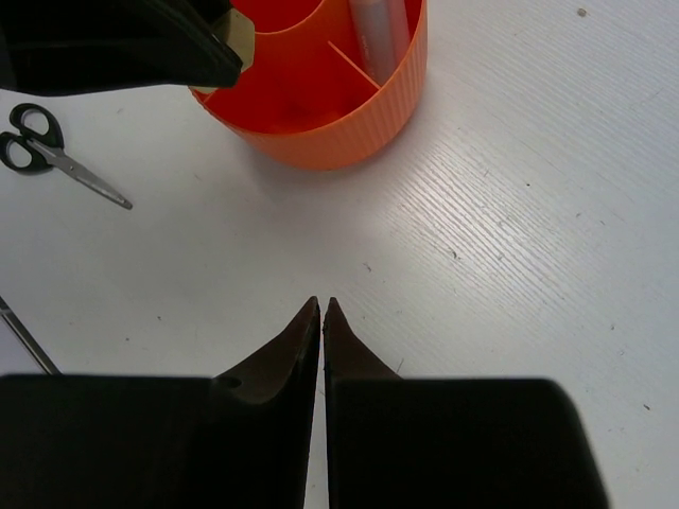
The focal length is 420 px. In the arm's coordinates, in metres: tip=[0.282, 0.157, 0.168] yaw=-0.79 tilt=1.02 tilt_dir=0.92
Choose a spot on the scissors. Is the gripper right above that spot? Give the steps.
Scissors: at (46, 147)
Spot straight below the gripper: (379, 309)
Gap right in the picture ≈ -0.305 m
Gap up in the picture ≈ 0.144 m
Picture right, in the arm's axes = (cos(yaw), sin(yaw)) = (cos(-0.79), sin(-0.79)) = (0.704, -0.710)
Picture up, in the arm's axes = (-sin(yaw), cos(yaw)) = (0.710, 0.704)
Move = gap right × picture right + gap up × picture up = -0.305 × (0.704, -0.710) + 0.144 × (0.710, 0.704) = (-0.112, 0.318) m
New position = tip + move = (0.282, 0.157) + (-0.112, 0.318) = (0.170, 0.475) m
Length of the move = √((-0.112)² + 0.318²) = 0.337 m
Lined up (within 0.02 m)? 0.337 ≥ 0.02, so no
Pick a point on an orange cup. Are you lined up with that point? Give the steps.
Orange cup: at (305, 105)
Spot straight below the gripper: (379, 309)
Gap right in the picture ≈ -0.047 m
Gap up in the picture ≈ 0.141 m
Picture right, in the arm's axes = (cos(yaw), sin(yaw)) = (cos(-0.79), sin(-0.79)) = (0.704, -0.710)
Picture up, in the arm's axes = (-sin(yaw), cos(yaw)) = (0.710, 0.704)
Move = gap right × picture right + gap up × picture up = -0.047 × (0.704, -0.710) + 0.141 × (0.710, 0.704) = (0.067, 0.133) m
New position = tip + move = (0.282, 0.157) + (0.067, 0.133) = (0.349, 0.290) m
Length of the move = √(0.067² + 0.133²) = 0.149 m
Lined up (within 0.02 m)? 0.149 ≥ 0.02, so no
